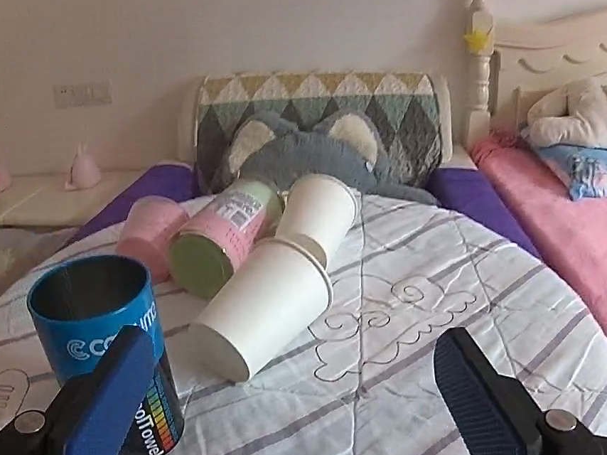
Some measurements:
If you're looking at the plush toy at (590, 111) in the image and want to look at the paper cup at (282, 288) next, which way do you shift your gaze, right or left?
left
If someone said the plush toy is farther from the camera than the paper cup, would they be right or wrong?
right
Is the plush toy most distant from the right or left edge of the photo?
left
If the picture loses rows of pixels from its top, does the paper cup outlast the plush toy?
yes
